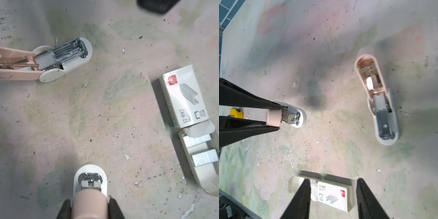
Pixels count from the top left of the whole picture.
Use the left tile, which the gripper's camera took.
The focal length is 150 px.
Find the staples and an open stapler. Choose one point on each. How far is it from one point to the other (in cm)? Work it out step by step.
Staples: pixel (204, 157), depth ≈ 16.0 cm
Open stapler: pixel (35, 62), depth ≈ 14.4 cm
Difference across the image ≈ 19.6 cm
Depth difference = 16.0 - 14.4 = 1.6 cm
Total distance = √(difference across the image² + depth difference²) = √(19.6² + 1.6²) = 19.7 cm
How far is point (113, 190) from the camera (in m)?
0.173
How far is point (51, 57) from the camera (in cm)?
14.9
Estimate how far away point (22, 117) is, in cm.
17.9
